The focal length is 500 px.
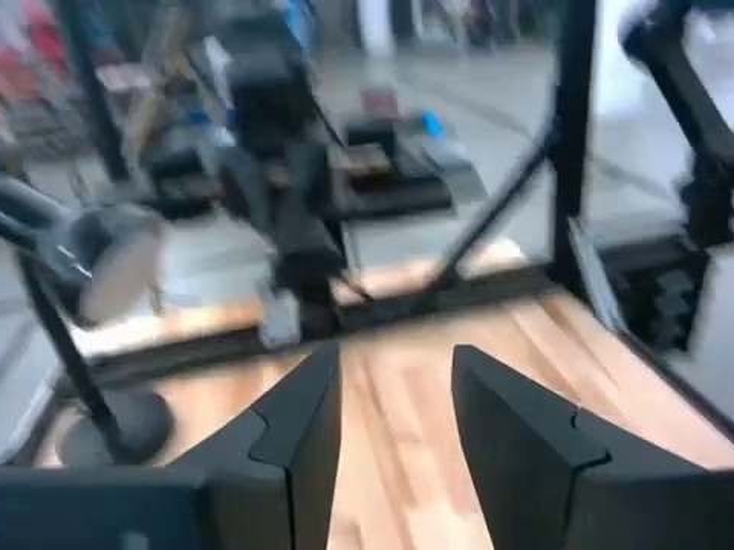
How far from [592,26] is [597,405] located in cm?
42.5

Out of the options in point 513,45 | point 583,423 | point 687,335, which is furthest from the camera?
point 513,45

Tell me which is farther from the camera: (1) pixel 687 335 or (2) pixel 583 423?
(1) pixel 687 335

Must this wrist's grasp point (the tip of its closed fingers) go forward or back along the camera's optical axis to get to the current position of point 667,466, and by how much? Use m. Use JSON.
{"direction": "back", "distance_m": 0.050}

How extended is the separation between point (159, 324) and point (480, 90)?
350.8 centimetres

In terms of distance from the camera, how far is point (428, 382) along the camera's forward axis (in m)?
0.586

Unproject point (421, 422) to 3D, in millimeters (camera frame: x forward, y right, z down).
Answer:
(535, 58, 159)

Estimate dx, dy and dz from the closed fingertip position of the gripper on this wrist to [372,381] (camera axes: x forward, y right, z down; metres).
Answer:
(0.488, -0.001, 0.108)

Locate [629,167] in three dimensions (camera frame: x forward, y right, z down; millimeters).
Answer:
(2947, 1539, -633)

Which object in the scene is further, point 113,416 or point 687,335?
point 687,335

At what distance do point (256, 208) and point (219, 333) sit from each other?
37.6 centimetres

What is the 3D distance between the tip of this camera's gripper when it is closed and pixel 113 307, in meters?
0.367

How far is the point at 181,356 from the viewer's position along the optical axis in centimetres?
67.0

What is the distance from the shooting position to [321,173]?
383 mm

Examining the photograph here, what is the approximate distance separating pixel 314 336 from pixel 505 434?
61.3 centimetres

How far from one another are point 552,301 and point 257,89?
0.501 meters

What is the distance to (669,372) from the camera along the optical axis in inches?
21.64

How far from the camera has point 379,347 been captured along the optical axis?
0.649 m

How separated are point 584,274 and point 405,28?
153.54 inches

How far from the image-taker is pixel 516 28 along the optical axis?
399.0 centimetres

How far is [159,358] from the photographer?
67.0cm

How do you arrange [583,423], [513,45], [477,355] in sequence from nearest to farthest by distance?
[583,423], [477,355], [513,45]

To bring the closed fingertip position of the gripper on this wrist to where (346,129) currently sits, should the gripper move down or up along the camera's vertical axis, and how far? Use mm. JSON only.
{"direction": "up", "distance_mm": 141}

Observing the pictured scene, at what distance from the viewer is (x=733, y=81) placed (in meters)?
3.606

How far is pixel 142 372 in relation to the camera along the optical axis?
2.167 ft

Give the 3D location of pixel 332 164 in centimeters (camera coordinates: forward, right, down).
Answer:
(40.2, -2.8, -9.0)

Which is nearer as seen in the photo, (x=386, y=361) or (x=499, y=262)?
(x=386, y=361)
